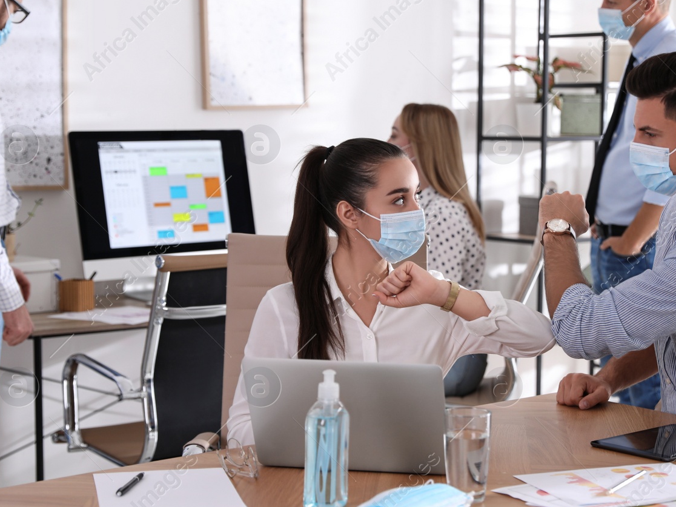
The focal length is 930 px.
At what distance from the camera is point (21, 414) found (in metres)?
3.39

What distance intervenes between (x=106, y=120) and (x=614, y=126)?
5.95ft

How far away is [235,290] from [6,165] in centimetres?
131

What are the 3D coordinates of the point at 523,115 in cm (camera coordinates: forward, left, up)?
(441, -89, 66)

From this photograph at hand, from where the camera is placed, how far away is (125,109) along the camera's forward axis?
3.47 metres

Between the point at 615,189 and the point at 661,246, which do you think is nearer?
the point at 661,246

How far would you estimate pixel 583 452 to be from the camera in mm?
1522

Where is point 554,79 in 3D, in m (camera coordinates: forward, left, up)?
(4.45, -1.05, 0.84)

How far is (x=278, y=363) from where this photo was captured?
4.50 ft

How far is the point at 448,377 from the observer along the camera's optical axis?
281 centimetres

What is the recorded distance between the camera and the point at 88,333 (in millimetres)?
2863

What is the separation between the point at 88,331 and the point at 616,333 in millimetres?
1690

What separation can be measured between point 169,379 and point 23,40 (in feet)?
4.55

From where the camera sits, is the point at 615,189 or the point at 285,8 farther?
the point at 285,8

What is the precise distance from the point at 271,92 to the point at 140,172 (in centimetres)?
76

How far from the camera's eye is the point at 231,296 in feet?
7.70

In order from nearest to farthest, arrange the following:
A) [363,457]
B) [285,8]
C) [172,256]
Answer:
[363,457], [172,256], [285,8]

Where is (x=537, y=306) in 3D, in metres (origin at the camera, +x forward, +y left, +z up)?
(4.37, -0.95, -0.25)

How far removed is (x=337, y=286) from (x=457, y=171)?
60.8 inches

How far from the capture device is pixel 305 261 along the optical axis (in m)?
1.89

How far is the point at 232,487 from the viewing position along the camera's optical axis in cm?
139

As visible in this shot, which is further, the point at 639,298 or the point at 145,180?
the point at 145,180

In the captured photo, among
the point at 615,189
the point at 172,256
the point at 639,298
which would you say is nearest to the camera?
the point at 639,298
